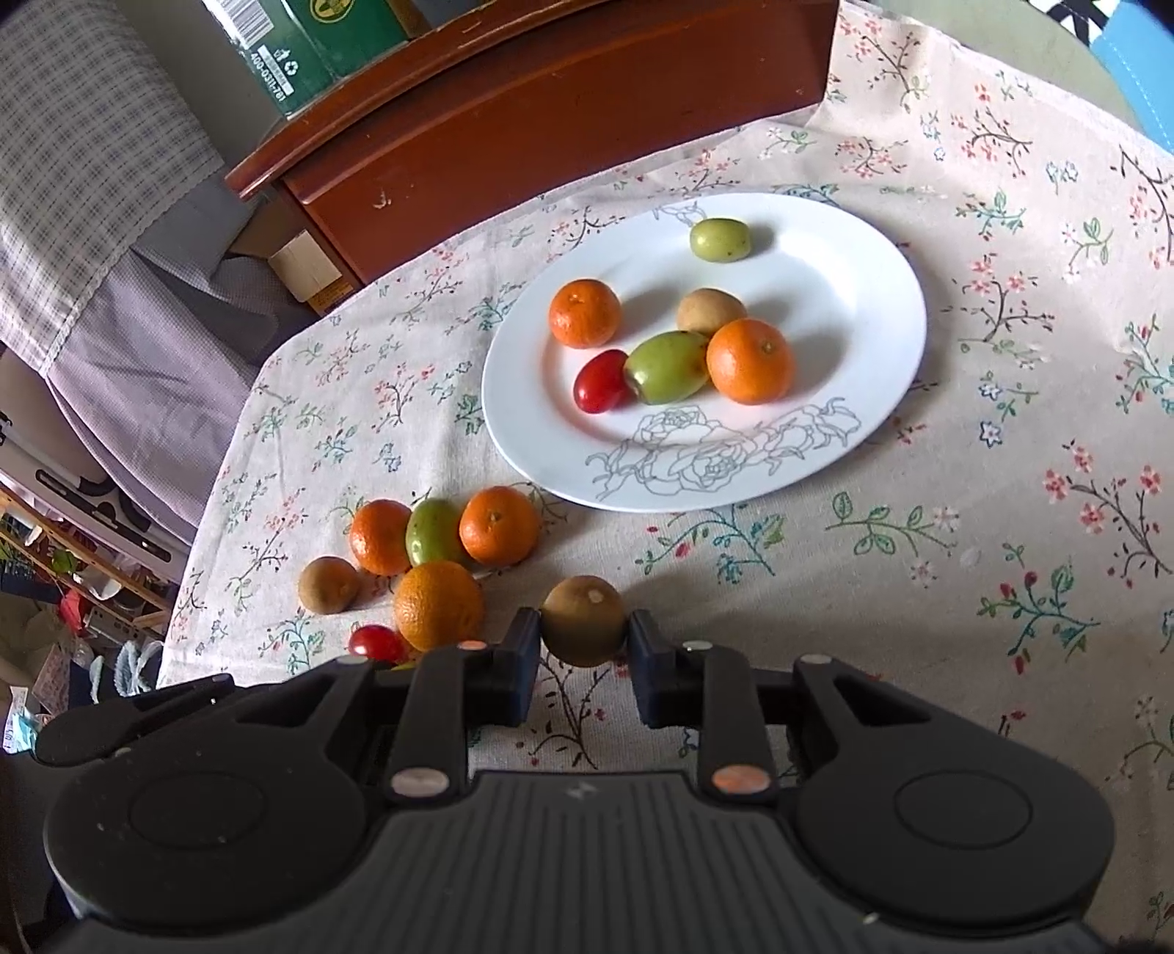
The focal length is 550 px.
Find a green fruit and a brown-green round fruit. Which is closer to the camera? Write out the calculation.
Green fruit: at (666, 369), depth: about 19.7 cm
Brown-green round fruit: at (585, 614), depth: about 13.5 cm
Depths: 13.5 < 19.7
Answer: brown-green round fruit
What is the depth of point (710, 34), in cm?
25.4
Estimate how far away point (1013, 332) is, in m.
0.165
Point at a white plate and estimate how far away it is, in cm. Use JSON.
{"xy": [825, 276], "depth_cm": 21.7}
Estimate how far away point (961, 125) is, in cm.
18.9
